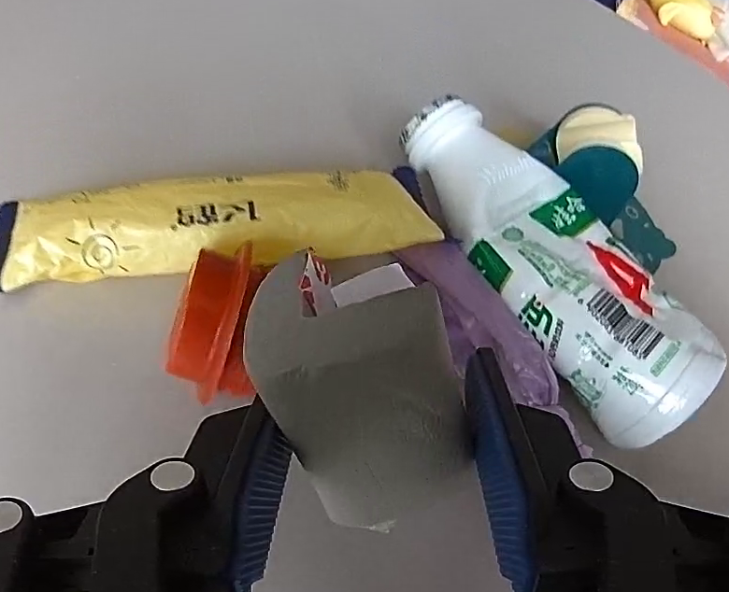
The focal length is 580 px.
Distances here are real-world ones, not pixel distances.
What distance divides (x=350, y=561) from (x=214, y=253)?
0.092 metres

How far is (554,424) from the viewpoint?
9.2cm

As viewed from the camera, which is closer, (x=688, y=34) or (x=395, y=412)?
(x=395, y=412)

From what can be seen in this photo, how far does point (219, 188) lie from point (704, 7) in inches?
61.58

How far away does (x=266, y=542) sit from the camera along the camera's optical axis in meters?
0.085

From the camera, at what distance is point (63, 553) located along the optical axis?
2.70 inches

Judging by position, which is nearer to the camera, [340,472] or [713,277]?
[340,472]

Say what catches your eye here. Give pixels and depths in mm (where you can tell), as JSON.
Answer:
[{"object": "white bottle", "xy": [560, 280], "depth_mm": 175}, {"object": "table", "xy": [8, 92], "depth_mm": 199}, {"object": "orange lid", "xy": [208, 325], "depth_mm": 140}, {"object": "yellow wrapper", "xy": [206, 227], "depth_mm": 162}, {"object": "purple bag", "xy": [504, 335]}, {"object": "teal holder", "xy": [598, 176], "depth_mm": 208}]

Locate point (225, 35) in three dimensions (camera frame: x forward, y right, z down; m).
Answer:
(0.255, -0.069, -0.126)

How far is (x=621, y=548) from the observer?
2.51 inches

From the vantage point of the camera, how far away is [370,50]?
0.909 ft

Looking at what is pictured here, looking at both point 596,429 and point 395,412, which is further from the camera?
point 596,429

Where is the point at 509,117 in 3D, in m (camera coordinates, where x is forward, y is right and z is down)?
(0.274, 0.073, -0.090)

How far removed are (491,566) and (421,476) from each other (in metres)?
0.069

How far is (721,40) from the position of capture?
1239 mm

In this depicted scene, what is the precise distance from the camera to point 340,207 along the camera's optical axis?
179mm

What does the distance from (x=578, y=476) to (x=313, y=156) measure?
175mm

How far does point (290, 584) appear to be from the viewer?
0.447ft
